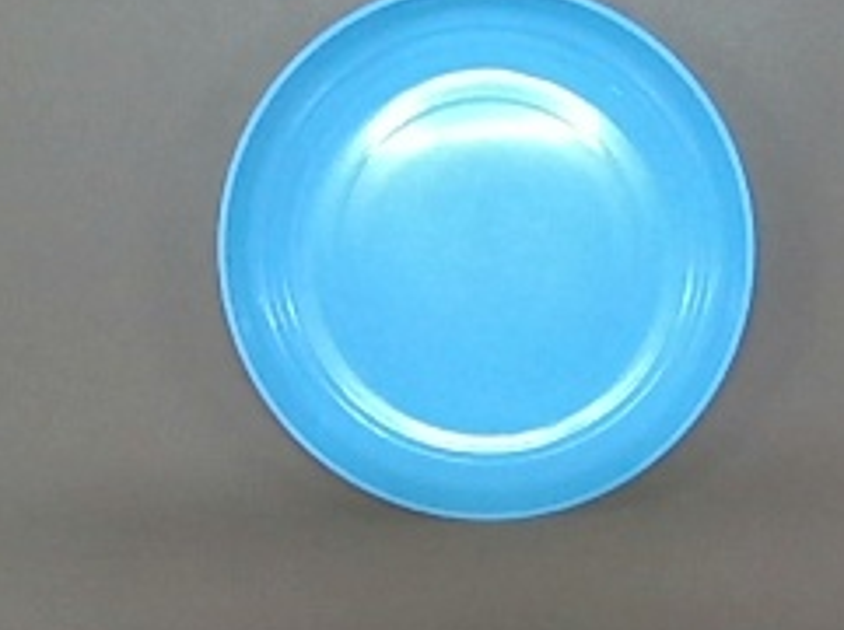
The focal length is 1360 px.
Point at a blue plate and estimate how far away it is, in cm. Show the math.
Location: (488, 239)
Edge pixels: (218, 248), (751, 248)
Apparent span = 751 - 218 = 533 px
Actual span ≈ 19.7 cm
Depth = focal length × actual span / apparent span = 1360 × 19.7 / 533 = 50.3 cm
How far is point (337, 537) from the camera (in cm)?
54.7
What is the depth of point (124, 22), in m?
0.502
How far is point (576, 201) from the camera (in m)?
0.515
